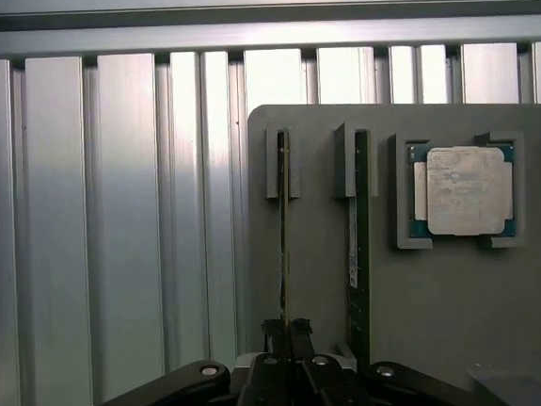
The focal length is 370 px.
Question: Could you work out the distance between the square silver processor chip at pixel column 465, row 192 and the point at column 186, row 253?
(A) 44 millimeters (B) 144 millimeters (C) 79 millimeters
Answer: (B) 144 millimeters

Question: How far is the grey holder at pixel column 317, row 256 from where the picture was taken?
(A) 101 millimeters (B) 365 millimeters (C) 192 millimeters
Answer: (C) 192 millimeters

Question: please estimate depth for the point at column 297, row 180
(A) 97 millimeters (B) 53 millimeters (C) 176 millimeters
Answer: (C) 176 millimeters

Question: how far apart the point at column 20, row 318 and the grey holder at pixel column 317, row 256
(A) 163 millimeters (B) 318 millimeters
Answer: (A) 163 millimeters

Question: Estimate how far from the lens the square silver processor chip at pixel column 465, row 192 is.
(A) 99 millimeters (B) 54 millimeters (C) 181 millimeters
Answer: (C) 181 millimeters

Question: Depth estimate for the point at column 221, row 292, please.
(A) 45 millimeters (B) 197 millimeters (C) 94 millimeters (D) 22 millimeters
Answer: (B) 197 millimeters

